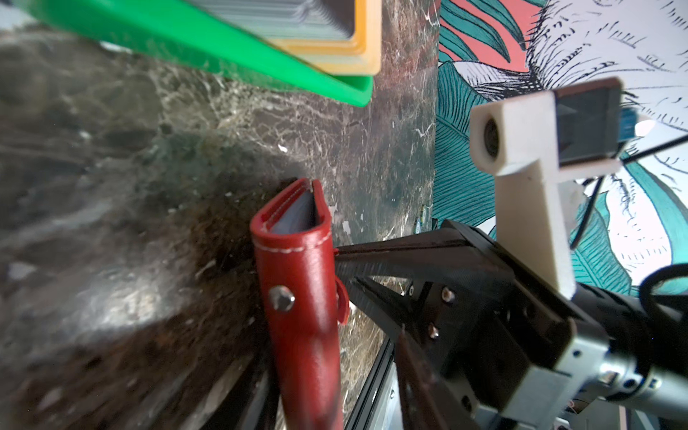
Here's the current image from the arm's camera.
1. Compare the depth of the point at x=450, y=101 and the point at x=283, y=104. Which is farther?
the point at x=450, y=101
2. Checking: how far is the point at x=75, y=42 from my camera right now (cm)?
approximately 5.3 centimeters
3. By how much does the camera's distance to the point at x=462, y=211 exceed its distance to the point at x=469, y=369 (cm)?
approximately 49.6 centimeters
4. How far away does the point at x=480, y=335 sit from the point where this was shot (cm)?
approximately 12.4 centimeters
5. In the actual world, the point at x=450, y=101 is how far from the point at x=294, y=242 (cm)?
approximately 62.9 centimeters
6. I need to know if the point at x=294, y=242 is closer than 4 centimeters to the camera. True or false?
false
